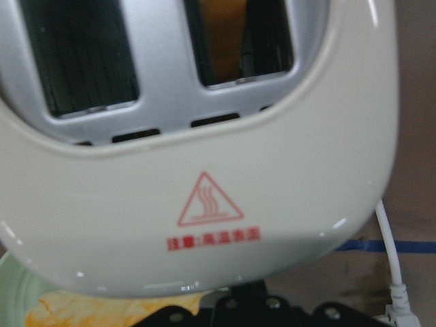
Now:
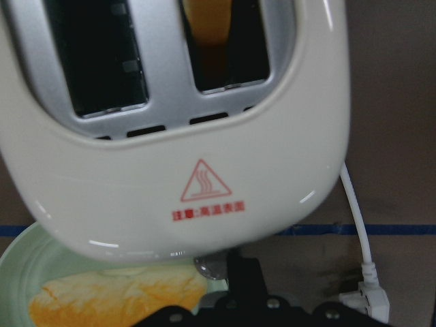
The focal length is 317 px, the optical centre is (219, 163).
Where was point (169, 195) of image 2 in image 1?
[164, 218]
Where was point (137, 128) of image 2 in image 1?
[125, 132]
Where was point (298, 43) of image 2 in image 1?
[333, 23]
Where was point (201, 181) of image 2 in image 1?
[204, 200]
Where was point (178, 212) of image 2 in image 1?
[175, 240]
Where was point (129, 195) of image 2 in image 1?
[113, 216]
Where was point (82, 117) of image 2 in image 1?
[58, 118]
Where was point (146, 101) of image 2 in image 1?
[136, 98]
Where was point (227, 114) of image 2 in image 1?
[238, 115]
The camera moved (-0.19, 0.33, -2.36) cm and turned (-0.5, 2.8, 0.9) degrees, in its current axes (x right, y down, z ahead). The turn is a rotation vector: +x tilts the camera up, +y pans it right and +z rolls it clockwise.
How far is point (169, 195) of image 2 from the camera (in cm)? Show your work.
Match in image 1: (164, 218)
Lens distortion: small
Corrected for the turn = (164, 218) rotated by (0.5, -2.8, -0.9) degrees = (149, 217)
Disparity in y = 217 − 195 = 22 px
Pixels from centre = 217 − 163 = 54 px
Depth = (focal length × move down − pixels from centre × move ahead) ÷ disparity = (317 × 0.33 − 54 × (-2.36)) ÷ 22 = (104.61 − (-127.44)) ÷ 22 = 232.05 ÷ 22 = 10.5 cm
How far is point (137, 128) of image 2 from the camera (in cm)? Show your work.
Match in image 1: (125, 132)
Lens distortion: small
Corrected for the turn = (125, 132) rotated by (0.5, -2.8, -0.9) degrees = (107, 130)
Disparity in x = 107 − 137 = -30 px
Pixels from centre = 107 − 219 = -112 px
Depth = (focal length × move right − pixels from centre × move ahead) ÷ disparity = (317 × (-0.19) − (-112) × (-2.36)) ÷ (-30) = (-60.23 − 264.32) ÷ (-30) = -324.55 ÷ (-30) = 10.8 cm
